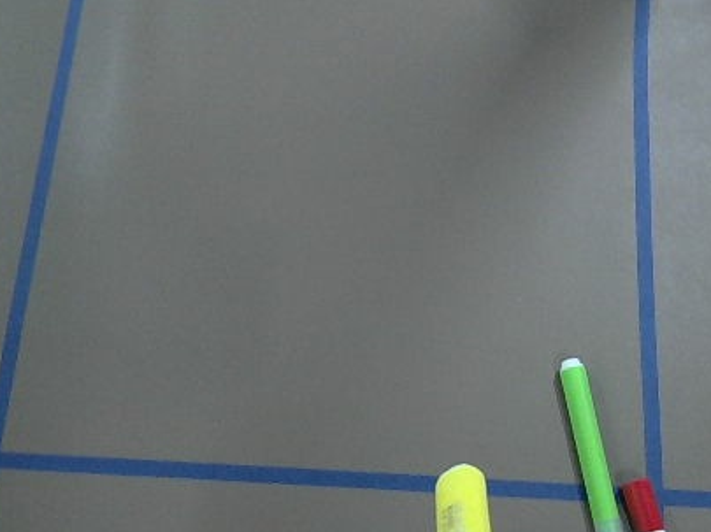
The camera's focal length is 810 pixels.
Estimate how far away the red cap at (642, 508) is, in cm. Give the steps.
True span ~ 2.9 cm
Opposite edges: (635, 482), (649, 531)
Span in the image = sqrt((649 - 635)**2 + (531 - 482)**2) = 51 px
Depth = focal length * true span / span in the image = 810 * 2.9 / 51 = 46.1 cm
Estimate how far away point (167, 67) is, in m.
0.561
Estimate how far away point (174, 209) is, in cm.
53.5
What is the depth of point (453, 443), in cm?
49.6
